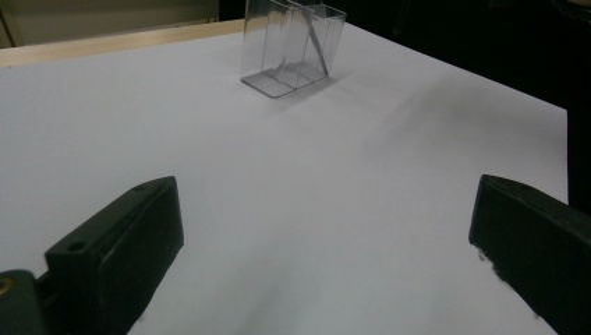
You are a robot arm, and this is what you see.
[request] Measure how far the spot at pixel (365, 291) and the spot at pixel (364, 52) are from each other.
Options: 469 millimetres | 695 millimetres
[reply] 469 millimetres
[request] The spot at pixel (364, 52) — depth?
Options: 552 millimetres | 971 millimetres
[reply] 552 millimetres
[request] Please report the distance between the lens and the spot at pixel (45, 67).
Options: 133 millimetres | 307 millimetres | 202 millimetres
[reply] 307 millimetres
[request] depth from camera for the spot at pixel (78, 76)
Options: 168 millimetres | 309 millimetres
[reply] 309 millimetres
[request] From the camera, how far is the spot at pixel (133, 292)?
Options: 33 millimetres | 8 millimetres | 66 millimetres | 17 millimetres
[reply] 66 millimetres
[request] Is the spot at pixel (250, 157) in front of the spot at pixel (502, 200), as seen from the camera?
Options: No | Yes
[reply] No
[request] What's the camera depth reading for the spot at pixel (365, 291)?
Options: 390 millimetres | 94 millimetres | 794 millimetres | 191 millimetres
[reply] 191 millimetres
